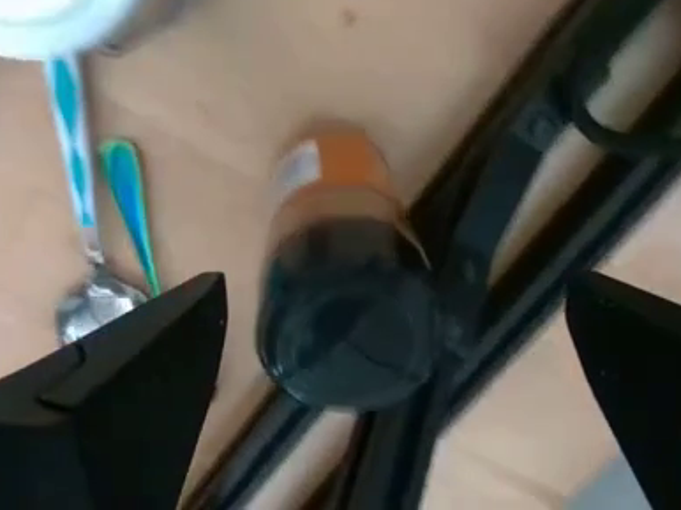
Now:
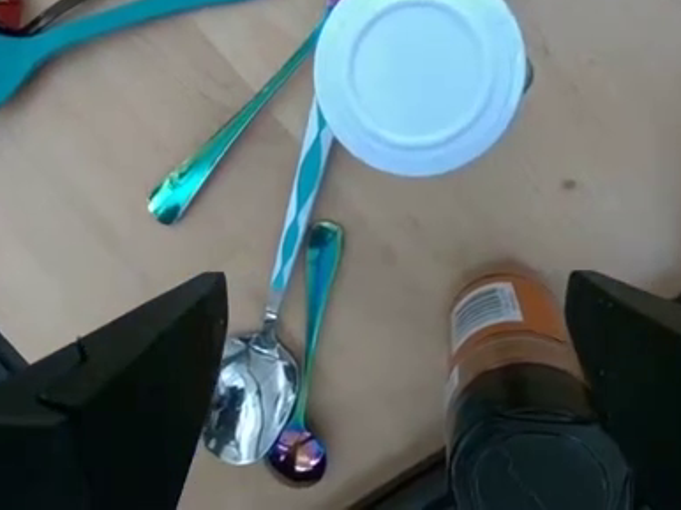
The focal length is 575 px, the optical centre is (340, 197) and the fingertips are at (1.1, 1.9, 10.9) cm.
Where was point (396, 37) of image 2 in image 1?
out of view
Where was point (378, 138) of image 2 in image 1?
[1, 21]
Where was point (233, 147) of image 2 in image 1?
out of view
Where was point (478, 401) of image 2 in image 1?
[282, 273]
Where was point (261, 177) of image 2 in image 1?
[22, 113]
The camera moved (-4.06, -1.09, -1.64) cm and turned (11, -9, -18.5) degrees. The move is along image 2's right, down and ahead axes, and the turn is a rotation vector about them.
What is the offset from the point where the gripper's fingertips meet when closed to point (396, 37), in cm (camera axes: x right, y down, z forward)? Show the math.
Same point in image 1: out of view, so can't triangulate
Depth by eye ≈ 12.1 cm
Right of the camera = (x - centre x) * depth / focal length = (396 - 340) * 12.1 / 575 = 1.2 cm
Down from the camera = (y - centre y) * depth / focal length = (37 - 197) * 12.1 / 575 = -3.4 cm
From the fingertips = (right, down, depth) - fingertips = (1.2, -3.4, 12.1) - (1.1, 1.9, 10.9) = (0.1, -5.3, 1.2) cm
Between the fingers? no
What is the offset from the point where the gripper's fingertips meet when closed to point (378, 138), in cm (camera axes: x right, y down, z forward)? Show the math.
Same point in image 1: (1, 21)
Lens distortion: small
With the camera's turn undone = (1, 21) rotated by (-11, 9, 18.5) degrees = (172, 70)
Parallax in x = 172 - 378 = -206 px
Pixels from centre = 172 - 340 = -168 px
Depth = (focal length * move right - pixels from centre * move ahead) / parallax = (575 * (-4.06) - (-168) * (-1.64)) / (-206) = (-2334.5 - 275.52) / (-206) = -2610.02 / (-206) = 12.7 cm
Right of the camera = (x - centre x) * depth / focal length = (378 - 340) * 12.7 / 575 = 0.8 cm
Down from the camera = (y - centre y) * depth / focal length = (138 - 197) * 12.7 / 575 = -1.3 cm
From the fingertips = (right, down, depth) - fingertips = (0.8, -1.3, 12.7) - (1.1, 1.9, 10.9) = (-0.3, -3.2, 1.8) cm
Between the fingers? no
